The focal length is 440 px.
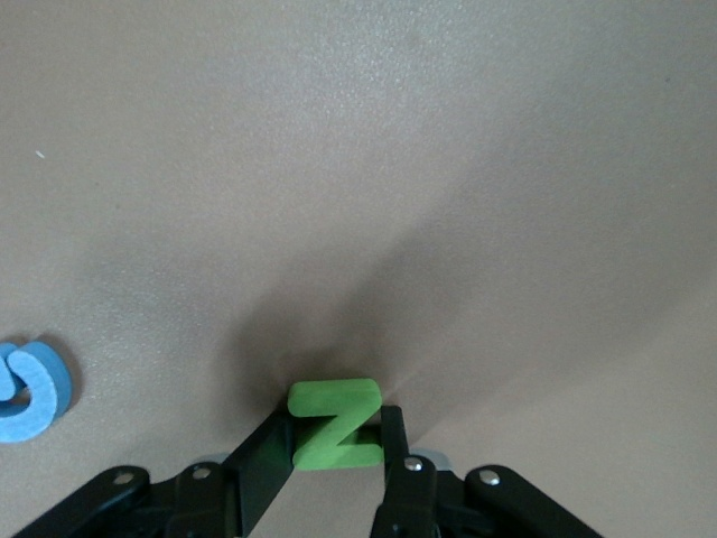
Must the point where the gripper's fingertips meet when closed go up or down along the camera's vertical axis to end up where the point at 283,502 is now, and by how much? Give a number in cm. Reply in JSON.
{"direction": "down", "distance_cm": 2.5}

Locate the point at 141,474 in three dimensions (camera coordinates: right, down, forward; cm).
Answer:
(-5.5, 5.2, 10.9)

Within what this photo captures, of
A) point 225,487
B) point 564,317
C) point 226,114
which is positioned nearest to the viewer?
point 225,487

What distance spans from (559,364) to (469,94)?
0.326ft

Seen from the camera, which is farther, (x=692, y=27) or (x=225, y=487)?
(x=692, y=27)

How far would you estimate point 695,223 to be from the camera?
5.94 inches

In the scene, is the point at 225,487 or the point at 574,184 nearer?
the point at 225,487

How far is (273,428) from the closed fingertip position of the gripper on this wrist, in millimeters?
32

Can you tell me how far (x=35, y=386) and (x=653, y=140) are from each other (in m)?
0.21

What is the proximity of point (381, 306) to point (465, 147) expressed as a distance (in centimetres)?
5.9

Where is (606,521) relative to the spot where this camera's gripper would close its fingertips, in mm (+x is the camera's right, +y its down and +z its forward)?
(109, 40, 7)

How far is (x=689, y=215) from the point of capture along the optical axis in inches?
5.91

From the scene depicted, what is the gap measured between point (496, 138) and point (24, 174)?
146 mm

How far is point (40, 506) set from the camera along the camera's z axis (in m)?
0.15

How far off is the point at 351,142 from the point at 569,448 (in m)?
0.14

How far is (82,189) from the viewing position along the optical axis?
131 millimetres

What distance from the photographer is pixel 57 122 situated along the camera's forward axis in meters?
0.13

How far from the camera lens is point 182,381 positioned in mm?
145

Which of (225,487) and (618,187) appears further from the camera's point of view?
(618,187)

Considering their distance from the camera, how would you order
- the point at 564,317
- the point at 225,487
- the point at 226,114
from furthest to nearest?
the point at 564,317 → the point at 226,114 → the point at 225,487

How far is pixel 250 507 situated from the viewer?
95mm

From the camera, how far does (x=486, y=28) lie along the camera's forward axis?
133 millimetres

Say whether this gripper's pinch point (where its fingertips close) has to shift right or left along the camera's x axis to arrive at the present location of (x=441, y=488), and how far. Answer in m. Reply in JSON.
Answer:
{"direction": "right", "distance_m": 0.032}

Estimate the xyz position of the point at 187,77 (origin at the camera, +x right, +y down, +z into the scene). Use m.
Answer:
(-0.052, -0.057, 0.128)

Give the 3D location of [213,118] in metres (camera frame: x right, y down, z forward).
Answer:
(-0.045, -0.046, 0.131)

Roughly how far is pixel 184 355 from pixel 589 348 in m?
0.14

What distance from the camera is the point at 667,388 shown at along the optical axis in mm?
162
